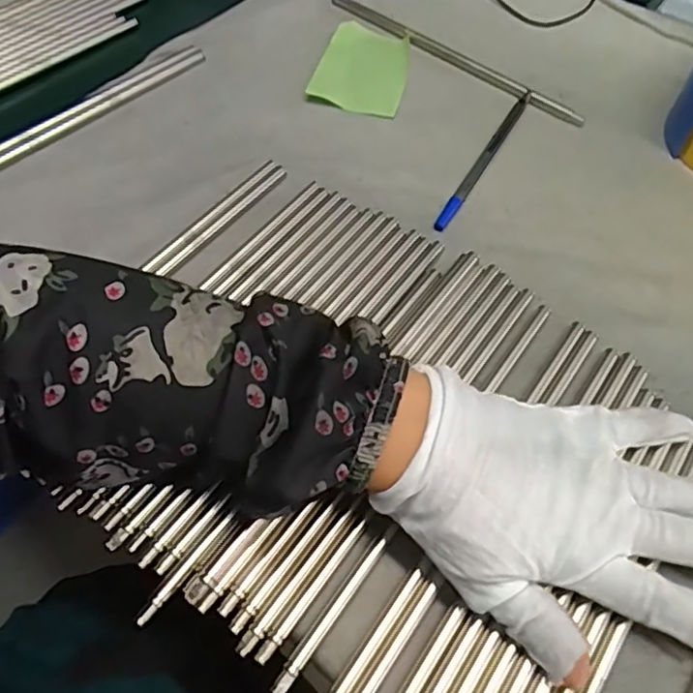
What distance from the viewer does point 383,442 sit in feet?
0.735

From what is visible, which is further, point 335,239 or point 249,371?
point 335,239

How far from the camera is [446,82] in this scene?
17.53 inches

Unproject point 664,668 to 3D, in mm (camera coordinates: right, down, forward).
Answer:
(129, 131, 247)

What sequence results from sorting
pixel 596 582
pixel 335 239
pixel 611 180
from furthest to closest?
1. pixel 611 180
2. pixel 335 239
3. pixel 596 582

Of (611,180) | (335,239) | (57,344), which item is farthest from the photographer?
(611,180)

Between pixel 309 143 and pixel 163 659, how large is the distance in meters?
0.341

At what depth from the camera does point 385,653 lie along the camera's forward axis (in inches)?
9.54

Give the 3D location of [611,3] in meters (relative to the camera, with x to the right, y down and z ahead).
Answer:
(0.222, -0.287, 0.508)

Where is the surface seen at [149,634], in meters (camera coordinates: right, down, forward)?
(-0.121, 0.176, 0.372)

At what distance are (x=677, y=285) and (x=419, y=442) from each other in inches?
8.74

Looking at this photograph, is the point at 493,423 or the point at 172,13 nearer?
the point at 493,423

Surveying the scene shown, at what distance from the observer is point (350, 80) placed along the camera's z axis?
17.32 inches

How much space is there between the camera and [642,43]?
48.6cm

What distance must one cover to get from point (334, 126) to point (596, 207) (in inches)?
7.23

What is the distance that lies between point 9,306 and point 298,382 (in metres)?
0.100

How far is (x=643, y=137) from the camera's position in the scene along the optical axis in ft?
1.390

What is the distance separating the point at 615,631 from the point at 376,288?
199 millimetres

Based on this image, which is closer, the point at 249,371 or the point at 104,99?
the point at 249,371

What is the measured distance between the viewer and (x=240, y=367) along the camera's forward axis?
217 millimetres

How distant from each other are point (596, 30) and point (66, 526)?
3.189 ft

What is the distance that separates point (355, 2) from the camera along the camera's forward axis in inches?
20.14

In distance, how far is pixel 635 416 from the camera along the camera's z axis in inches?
11.19
